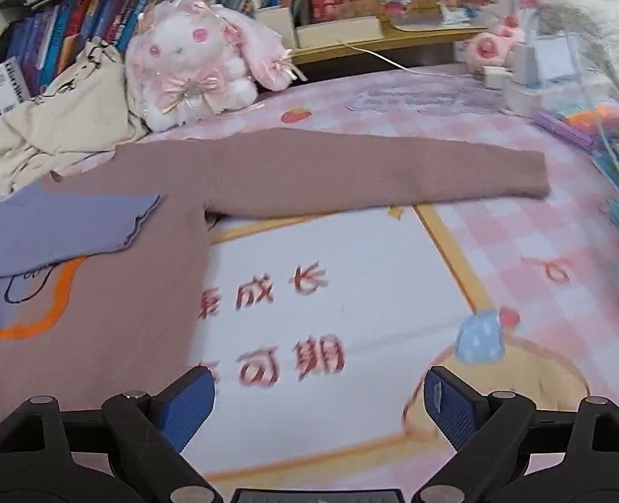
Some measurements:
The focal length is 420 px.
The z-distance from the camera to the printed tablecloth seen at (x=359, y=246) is 29.9 cm.
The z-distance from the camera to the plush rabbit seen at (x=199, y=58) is 47.8 cm.
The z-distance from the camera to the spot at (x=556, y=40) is 36.8 cm.
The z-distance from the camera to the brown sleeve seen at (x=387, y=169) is 35.7 cm.
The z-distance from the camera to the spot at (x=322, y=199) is 34.1 cm.
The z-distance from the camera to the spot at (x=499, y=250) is 27.2 cm.
